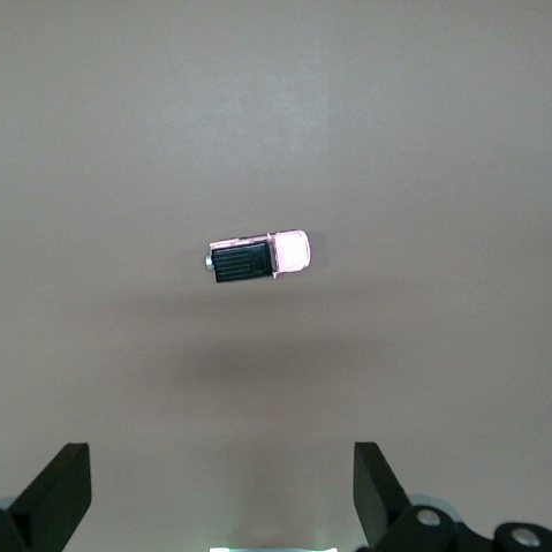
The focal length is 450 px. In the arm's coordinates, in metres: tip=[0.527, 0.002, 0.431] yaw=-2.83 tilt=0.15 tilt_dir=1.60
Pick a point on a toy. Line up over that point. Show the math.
Toy: at (259, 258)
Spot straight below the gripper: (256, 255)
Offset right in the picture ≈ 0.004 m
Offset up in the picture ≈ -0.004 m
Picture right, in the arm's axes = (cos(yaw), sin(yaw)) = (cos(-2.83), sin(-2.83)) = (-0.952, -0.307)
Picture up, in the arm's axes = (-sin(yaw), cos(yaw)) = (0.307, -0.952)
Move = offset right × picture right + offset up × picture up = 0.004 × (-0.952, -0.307) + (-0.004) × (0.307, -0.952) = (-0.005, 0.003) m
Target = tip + move = (0.527, 0.002) + (-0.005, 0.003) = (0.522, 0.005) m
Length of the move = √((-0.005)² + 0.003²) = 0.006 m
Already lined up (within 0.02 m)? 0.006 < 0.02, so yes
